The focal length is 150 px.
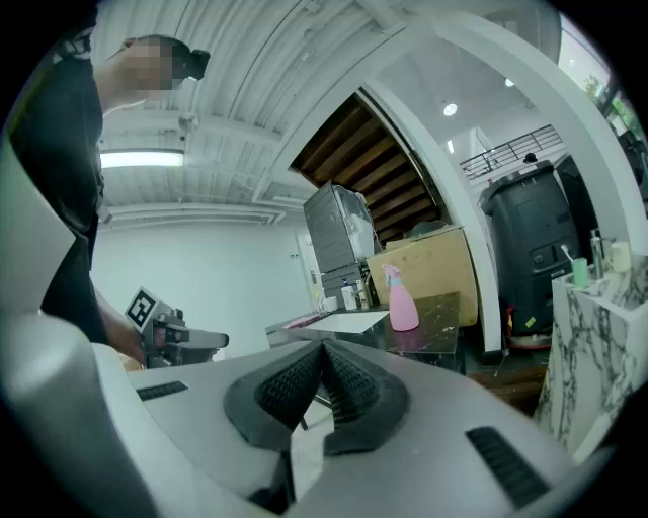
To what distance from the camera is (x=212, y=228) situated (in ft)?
7.429

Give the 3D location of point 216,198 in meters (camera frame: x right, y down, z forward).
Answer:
(-1.847, -1.093, 2.198)

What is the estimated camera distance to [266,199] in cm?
238.0

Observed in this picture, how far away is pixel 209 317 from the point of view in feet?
6.322

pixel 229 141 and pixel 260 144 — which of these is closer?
pixel 229 141

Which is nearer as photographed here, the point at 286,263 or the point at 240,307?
the point at 240,307

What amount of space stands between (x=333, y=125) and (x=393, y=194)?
1.296 meters

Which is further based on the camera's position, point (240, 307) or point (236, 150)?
point (240, 307)

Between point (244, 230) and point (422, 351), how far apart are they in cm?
300.7

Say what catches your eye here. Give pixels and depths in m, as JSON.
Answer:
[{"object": "spray bottle", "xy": [402, 300], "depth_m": 0.408}]

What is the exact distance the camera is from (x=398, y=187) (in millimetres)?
1904

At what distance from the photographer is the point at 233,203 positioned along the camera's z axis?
2.500 meters

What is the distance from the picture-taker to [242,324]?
220.8cm

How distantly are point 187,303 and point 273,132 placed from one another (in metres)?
2.614

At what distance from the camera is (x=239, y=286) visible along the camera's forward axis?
7.690ft

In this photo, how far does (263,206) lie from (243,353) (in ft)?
8.145

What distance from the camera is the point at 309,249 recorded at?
335.5 centimetres

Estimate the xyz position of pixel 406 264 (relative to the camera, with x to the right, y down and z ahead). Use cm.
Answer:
(41.0, 1.1, 70.8)
